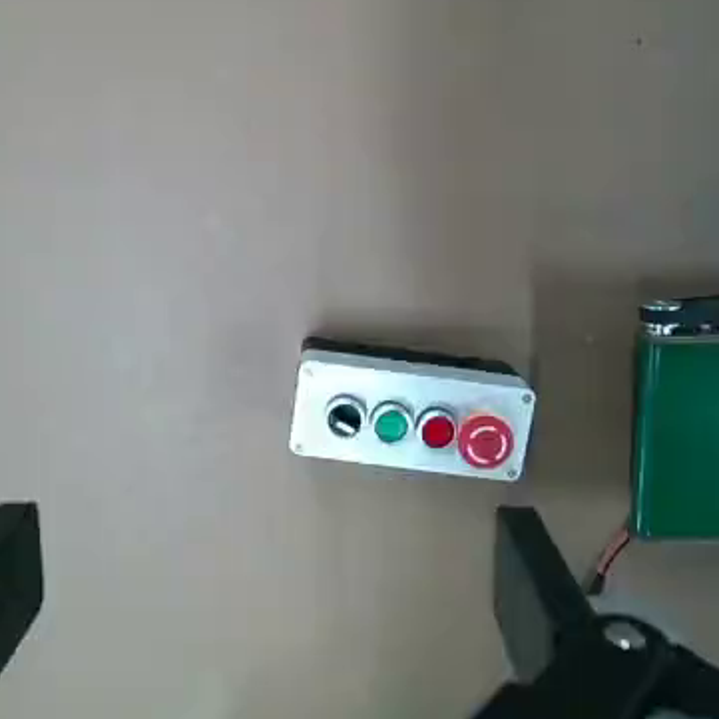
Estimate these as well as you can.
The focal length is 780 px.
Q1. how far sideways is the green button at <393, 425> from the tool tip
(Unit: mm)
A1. 58 mm to the right

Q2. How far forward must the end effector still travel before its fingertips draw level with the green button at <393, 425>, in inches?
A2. 15.0 in

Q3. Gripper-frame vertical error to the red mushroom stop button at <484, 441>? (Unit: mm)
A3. 118 mm down

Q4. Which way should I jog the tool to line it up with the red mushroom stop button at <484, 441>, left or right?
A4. right

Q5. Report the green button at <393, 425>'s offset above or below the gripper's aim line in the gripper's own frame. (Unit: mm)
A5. 109 mm down

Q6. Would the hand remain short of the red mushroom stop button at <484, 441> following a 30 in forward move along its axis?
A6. no

